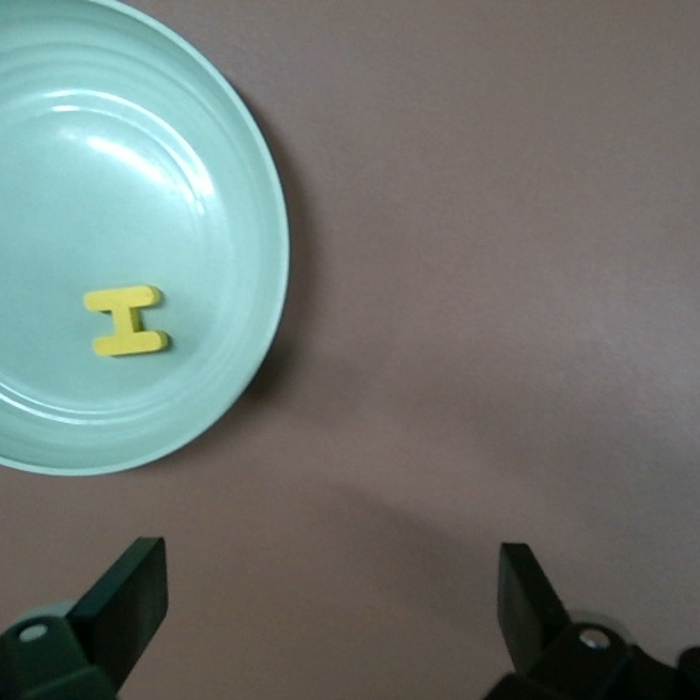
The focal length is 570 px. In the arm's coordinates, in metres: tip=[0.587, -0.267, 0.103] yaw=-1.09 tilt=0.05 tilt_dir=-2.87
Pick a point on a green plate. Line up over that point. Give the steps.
Green plate: pixel (80, 156)
Going straight down, the gripper lands at: (350, 453)
Offset right in the image: about -0.117 m
Offset up in the image: about 0.140 m
Image right, in the arm's axes = (cos(yaw), sin(yaw)) = (cos(-1.09), sin(-1.09)) = (0.462, -0.887)
Image up, in the arm's axes = (-sin(yaw), cos(yaw)) = (0.887, 0.462)
Move = offset right * image right + offset up * image up = -0.117 * (0.462, -0.887) + 0.140 * (0.887, 0.462) = (0.070, 0.168) m
New position = tip + move = (0.587, -0.267) + (0.070, 0.168) = (0.657, -0.099) m
Length of the move = sqrt(0.070^2 + 0.168^2) = 0.182 m
Lined up already (within 0.02 m)? 0.182 >= 0.02, so no
